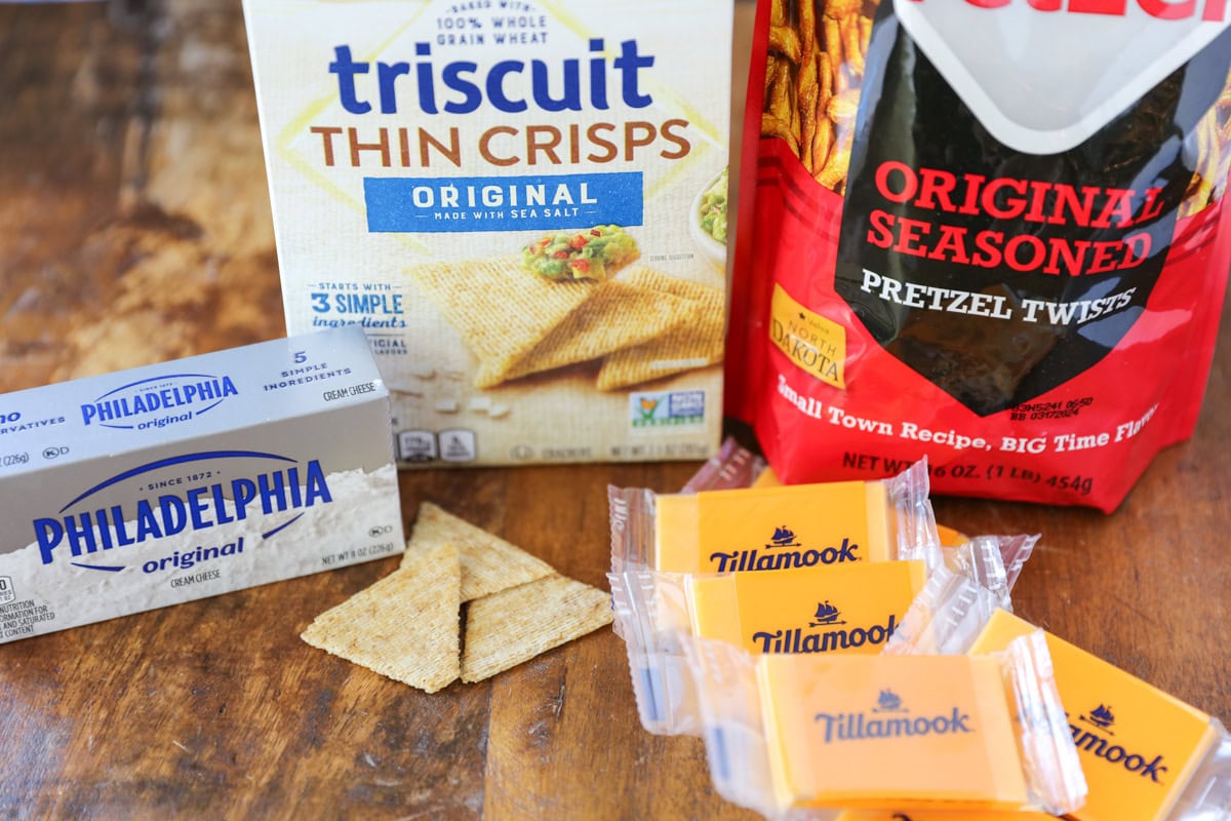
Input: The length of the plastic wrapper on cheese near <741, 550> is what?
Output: About 9.1 centimetres
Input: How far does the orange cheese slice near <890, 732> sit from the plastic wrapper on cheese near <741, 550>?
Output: About 7.7 centimetres
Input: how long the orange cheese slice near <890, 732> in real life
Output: About 5.9 centimetres
